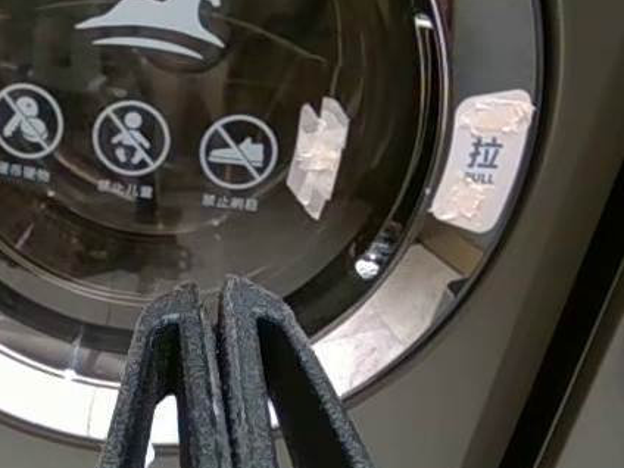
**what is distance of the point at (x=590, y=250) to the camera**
80.4 cm

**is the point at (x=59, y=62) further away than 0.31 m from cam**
Yes

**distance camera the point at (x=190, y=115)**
69.5 cm

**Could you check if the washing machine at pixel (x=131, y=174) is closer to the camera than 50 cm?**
No

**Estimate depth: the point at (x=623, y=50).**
69.4 cm

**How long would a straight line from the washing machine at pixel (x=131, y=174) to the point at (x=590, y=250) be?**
36.3 cm

